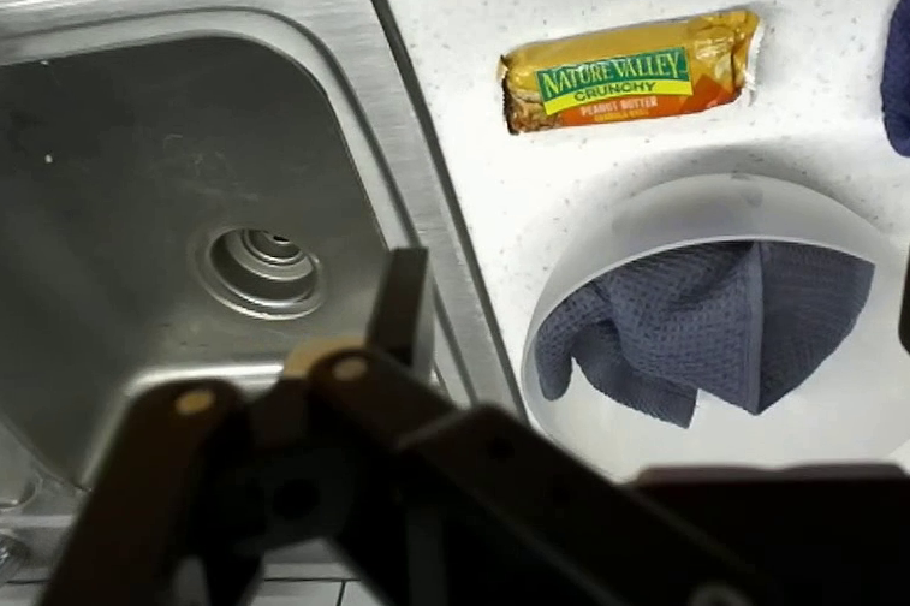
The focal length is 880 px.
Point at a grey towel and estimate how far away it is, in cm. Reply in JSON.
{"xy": [687, 316], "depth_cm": 41.2}
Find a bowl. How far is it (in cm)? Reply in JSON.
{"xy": [735, 208], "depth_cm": 40.3}
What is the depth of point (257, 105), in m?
0.484
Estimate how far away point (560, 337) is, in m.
0.445
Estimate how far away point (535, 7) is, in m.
0.402
